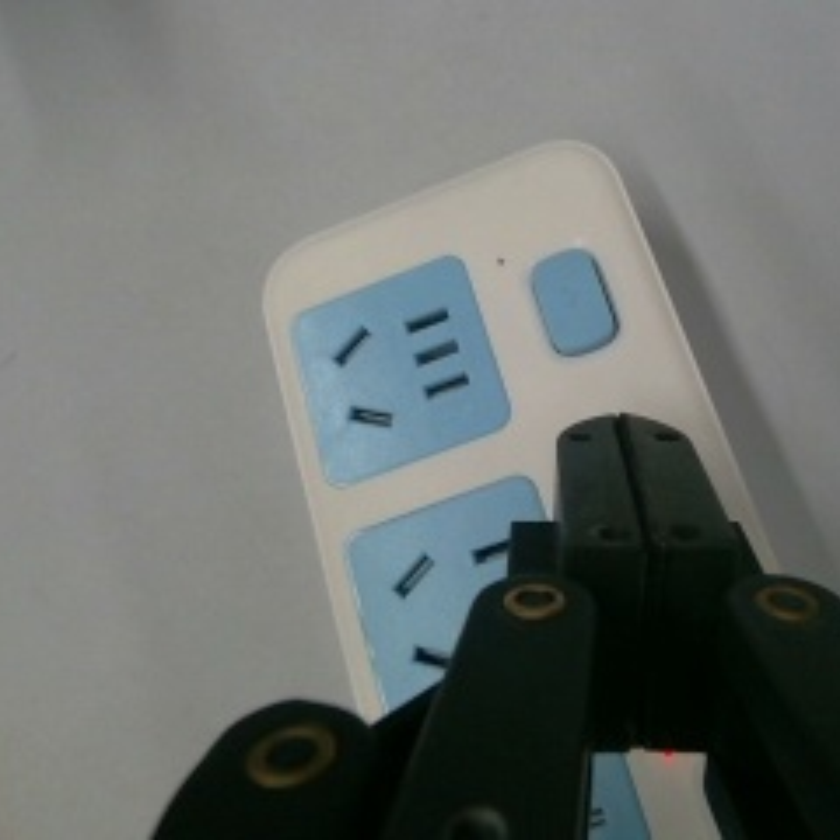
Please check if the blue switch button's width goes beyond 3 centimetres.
Nope.
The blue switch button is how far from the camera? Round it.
About 13 centimetres.
